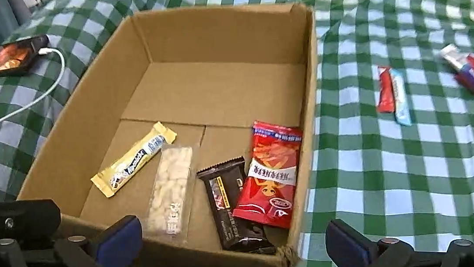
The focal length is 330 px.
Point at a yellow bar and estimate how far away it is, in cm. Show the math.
Pixel: (134, 164)
Edges: (98, 190), (168, 128)
Span in pixels = sqrt((168 - 98)^2 + (190 - 128)^2) = 94 px
Real span ≈ 12.2 cm
Depth = focal length * real span / span in pixels = 330 * 12.2 / 94 = 42.8 cm
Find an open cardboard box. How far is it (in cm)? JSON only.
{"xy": [310, 78], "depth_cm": 32.7}
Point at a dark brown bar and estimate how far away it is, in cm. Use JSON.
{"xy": [233, 209], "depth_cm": 33.8}
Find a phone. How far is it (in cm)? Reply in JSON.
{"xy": [7, 59], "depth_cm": 39.7}
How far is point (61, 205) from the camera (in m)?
0.348
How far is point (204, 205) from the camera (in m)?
0.368
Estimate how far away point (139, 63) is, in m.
0.512
